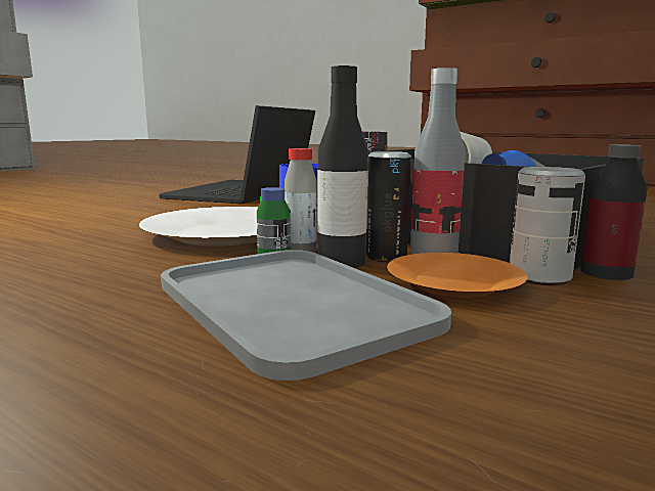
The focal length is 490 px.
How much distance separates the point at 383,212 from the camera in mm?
600

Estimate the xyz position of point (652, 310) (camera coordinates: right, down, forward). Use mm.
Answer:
(304, 61, 462)

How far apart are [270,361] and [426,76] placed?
1.429 meters

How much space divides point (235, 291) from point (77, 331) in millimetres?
149

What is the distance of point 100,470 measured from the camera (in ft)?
0.806

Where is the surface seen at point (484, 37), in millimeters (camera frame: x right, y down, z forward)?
(497, -658, 1564)

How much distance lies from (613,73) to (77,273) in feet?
4.442

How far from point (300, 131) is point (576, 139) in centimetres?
84.6

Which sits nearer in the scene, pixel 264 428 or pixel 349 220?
pixel 264 428

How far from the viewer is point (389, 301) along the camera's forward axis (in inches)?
18.66

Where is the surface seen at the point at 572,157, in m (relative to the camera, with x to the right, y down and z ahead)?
(0.405, -0.146, 0.818)

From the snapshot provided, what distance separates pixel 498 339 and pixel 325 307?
152 millimetres

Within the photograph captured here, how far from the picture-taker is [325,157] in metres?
0.566

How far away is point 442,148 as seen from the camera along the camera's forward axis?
574 millimetres

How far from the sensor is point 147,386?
0.324 metres

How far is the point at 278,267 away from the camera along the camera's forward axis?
584 mm

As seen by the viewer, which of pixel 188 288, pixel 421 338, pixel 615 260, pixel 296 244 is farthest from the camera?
pixel 296 244

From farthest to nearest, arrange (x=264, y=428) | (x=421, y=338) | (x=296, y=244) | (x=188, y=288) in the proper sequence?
(x=296, y=244) > (x=188, y=288) > (x=421, y=338) > (x=264, y=428)

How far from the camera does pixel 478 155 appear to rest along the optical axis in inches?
27.29

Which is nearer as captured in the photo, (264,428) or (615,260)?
(264,428)

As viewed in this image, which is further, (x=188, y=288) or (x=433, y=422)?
(x=188, y=288)

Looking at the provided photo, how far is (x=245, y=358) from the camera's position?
1.152 feet

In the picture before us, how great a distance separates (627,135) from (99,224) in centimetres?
139.9
